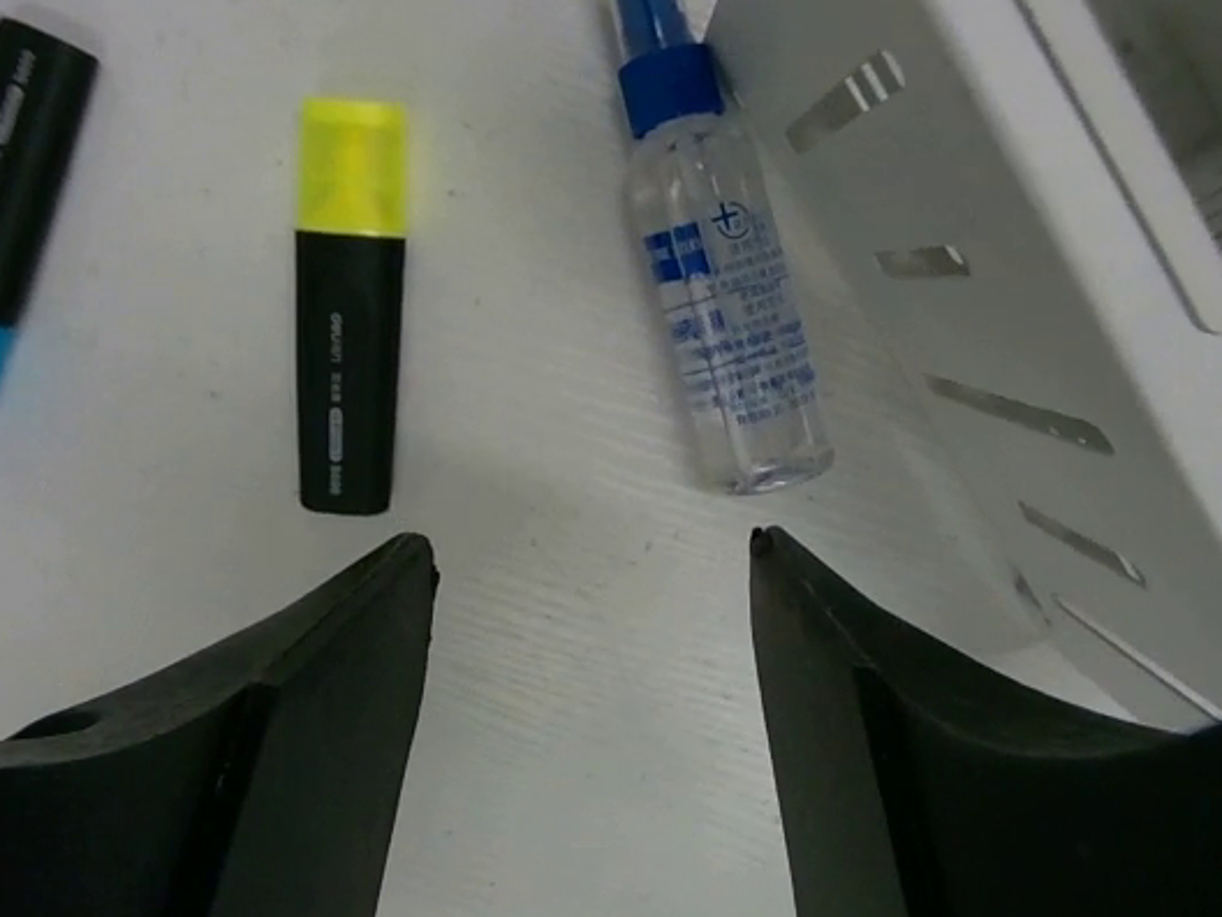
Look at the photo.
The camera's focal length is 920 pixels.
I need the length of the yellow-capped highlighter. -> 10.2 centimeters
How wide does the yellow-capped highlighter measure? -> 2.6 centimeters
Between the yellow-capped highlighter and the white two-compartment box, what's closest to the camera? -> the white two-compartment box
